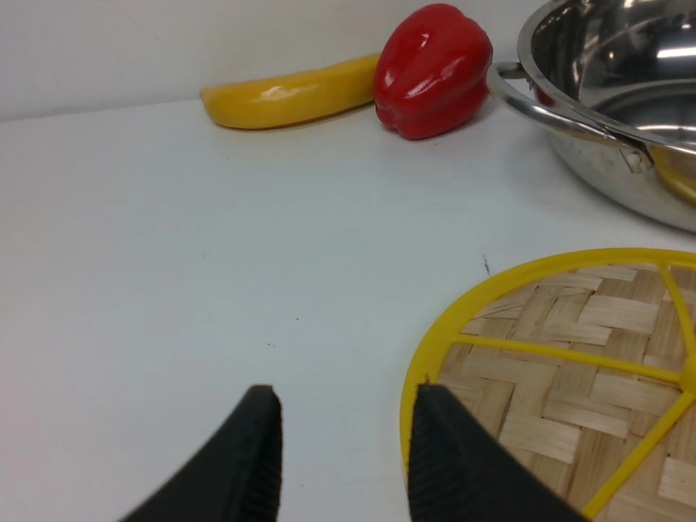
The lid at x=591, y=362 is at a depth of 289 millimeters.
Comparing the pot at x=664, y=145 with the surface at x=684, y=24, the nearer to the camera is the pot at x=664, y=145.
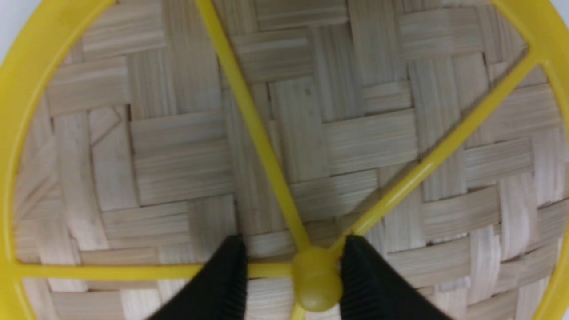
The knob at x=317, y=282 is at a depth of 108 millimeters.
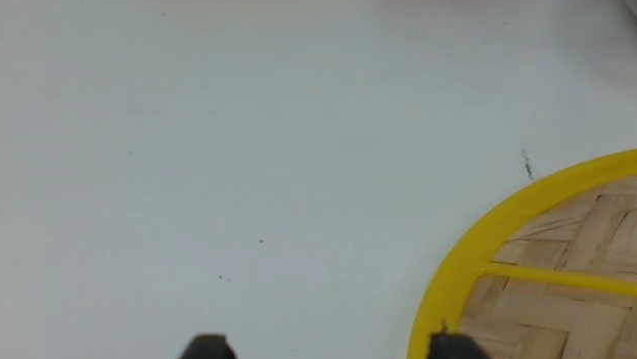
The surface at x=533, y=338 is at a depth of 283 millimeters.
